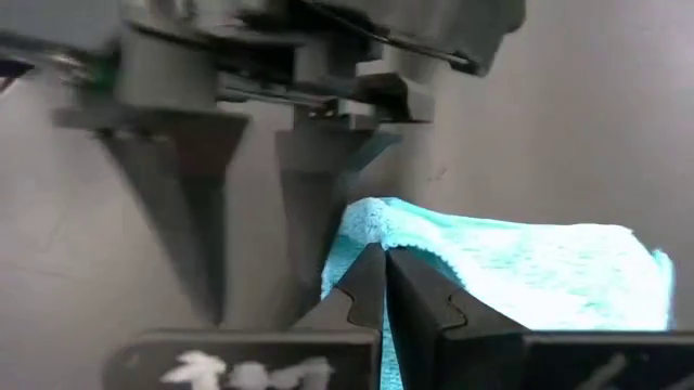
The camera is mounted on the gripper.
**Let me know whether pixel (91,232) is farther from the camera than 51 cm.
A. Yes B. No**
B

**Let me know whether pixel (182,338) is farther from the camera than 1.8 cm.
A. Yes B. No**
A

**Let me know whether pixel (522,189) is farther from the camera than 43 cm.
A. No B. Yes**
A

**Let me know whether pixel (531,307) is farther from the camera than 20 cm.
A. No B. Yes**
A

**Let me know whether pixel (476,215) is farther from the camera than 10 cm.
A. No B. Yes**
B

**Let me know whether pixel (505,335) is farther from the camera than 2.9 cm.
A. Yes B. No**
A

